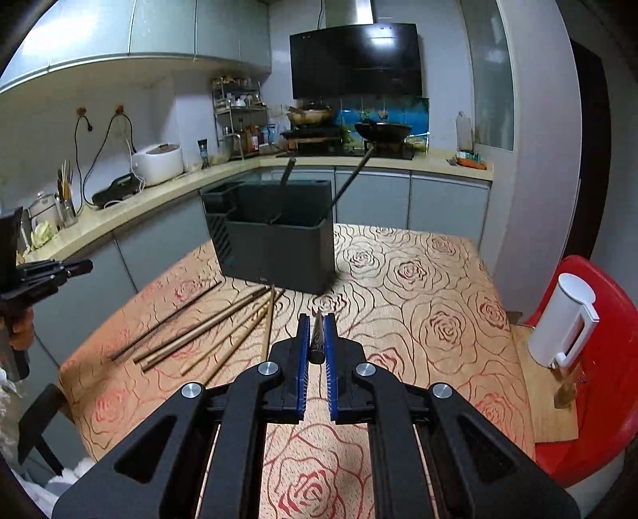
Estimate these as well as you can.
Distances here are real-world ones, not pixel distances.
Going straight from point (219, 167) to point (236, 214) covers 0.966 meters.
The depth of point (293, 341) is 0.097 meters.
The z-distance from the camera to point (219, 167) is 1.173 meters.
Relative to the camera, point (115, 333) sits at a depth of 0.300 meters.
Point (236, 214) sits 0.394 meters from the camera.
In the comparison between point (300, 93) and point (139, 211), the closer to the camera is point (139, 211).
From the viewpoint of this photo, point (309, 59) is 1.199 meters away.
